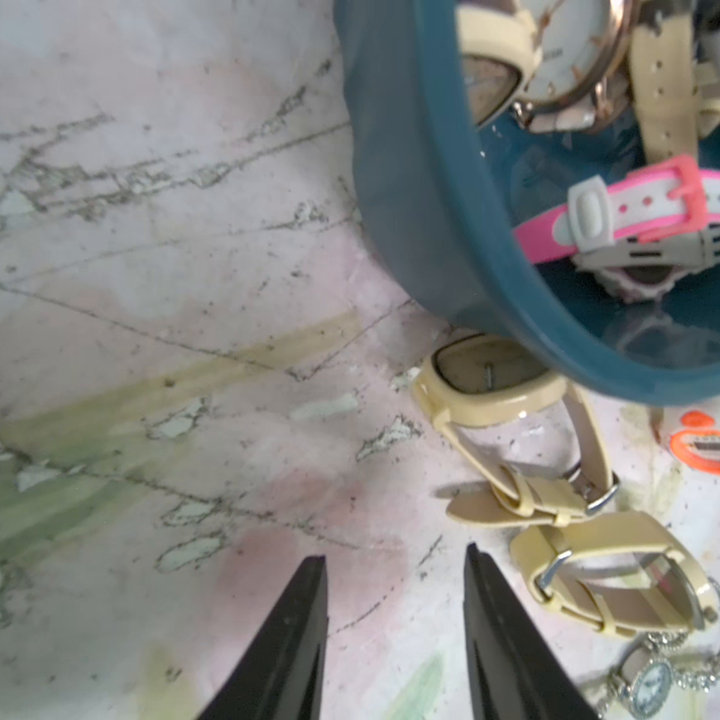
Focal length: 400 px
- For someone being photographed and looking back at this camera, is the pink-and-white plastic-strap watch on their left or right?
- Left.
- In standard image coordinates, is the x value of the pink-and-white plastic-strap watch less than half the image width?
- No.
